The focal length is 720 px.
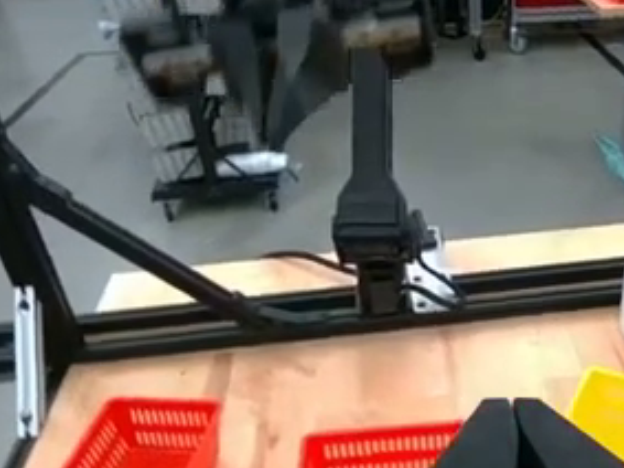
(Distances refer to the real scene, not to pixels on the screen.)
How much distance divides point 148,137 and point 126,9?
1.575 feet

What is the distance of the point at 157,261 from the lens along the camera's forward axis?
0.78 metres

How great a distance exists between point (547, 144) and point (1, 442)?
2383 millimetres

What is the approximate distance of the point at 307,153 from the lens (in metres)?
3.31

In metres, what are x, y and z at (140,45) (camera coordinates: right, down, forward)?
(-0.098, -0.110, 0.460)

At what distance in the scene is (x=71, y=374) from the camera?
0.83 meters

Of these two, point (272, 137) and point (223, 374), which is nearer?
point (272, 137)

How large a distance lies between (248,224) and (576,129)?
1593mm

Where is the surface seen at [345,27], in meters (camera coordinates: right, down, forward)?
(0.021, -0.118, 0.430)

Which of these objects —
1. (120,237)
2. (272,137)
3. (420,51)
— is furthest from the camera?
(120,237)

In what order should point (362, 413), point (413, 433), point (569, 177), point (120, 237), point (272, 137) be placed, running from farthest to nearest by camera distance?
point (569, 177) > point (120, 237) > point (362, 413) > point (413, 433) > point (272, 137)

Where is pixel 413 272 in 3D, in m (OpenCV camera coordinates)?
(0.119, 0.045, 0.833)

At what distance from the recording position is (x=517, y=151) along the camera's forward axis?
3117 mm

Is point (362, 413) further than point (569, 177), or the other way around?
point (569, 177)

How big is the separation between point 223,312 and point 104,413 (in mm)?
177

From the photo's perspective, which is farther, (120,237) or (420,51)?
(120,237)

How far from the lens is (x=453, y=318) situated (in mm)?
793

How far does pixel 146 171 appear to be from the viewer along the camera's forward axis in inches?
130.05

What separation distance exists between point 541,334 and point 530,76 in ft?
11.35

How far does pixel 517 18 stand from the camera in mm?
4192

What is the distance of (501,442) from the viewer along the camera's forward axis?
82 mm

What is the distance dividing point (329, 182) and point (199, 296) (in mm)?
2246

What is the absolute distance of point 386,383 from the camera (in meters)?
0.73
